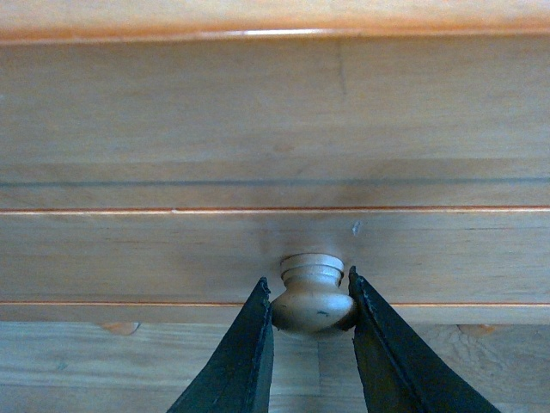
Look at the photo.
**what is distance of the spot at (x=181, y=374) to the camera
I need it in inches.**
15.6

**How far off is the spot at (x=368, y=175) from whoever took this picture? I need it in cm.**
6.4

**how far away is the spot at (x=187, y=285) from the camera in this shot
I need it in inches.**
4.5

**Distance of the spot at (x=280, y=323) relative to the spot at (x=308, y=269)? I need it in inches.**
0.6

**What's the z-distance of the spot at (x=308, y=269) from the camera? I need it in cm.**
9.1

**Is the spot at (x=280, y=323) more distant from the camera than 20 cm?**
no

